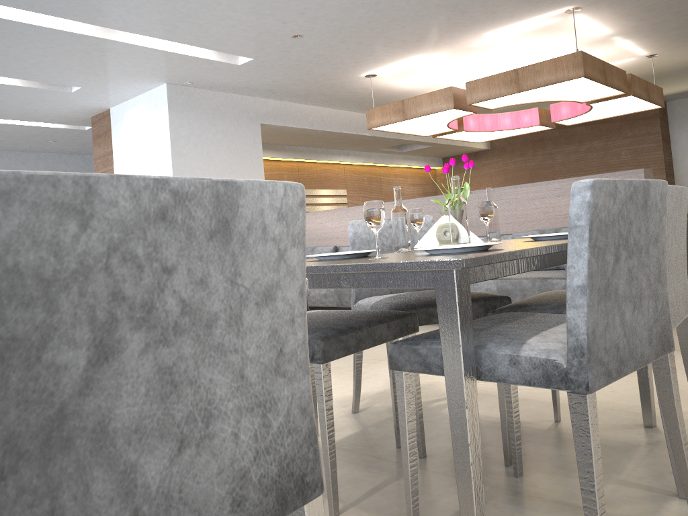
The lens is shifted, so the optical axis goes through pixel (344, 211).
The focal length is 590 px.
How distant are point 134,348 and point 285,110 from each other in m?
7.18

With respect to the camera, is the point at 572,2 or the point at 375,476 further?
the point at 572,2

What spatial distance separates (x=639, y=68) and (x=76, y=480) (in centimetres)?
818

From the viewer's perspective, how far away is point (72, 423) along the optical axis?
483mm

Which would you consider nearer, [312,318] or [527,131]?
[312,318]

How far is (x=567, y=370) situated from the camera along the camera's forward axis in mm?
1069

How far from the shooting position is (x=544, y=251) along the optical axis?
1.36m

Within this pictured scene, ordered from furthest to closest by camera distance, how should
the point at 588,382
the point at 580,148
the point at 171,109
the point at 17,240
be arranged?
1. the point at 580,148
2. the point at 171,109
3. the point at 588,382
4. the point at 17,240

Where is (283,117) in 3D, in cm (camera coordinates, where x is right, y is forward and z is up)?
(-77, 751, 118)

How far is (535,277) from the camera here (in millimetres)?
3826

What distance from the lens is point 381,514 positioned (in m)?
1.48

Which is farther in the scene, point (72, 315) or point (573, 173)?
point (573, 173)

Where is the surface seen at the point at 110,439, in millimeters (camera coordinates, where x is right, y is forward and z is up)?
(-200, 508, -195)

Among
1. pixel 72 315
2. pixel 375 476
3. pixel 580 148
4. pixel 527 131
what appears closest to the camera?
pixel 72 315

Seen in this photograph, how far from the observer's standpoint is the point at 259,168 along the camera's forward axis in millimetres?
7156

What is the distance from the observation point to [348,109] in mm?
8363

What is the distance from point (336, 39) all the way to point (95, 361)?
17.0ft

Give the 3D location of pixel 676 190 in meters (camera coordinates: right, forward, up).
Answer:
(0.90, 1.61, 0.06)

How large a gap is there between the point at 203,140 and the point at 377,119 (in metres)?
1.95

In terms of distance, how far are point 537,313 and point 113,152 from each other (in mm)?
6587

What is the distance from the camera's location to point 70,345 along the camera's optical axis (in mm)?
480

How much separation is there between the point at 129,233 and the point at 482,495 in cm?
93

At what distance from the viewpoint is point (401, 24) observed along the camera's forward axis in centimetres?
514
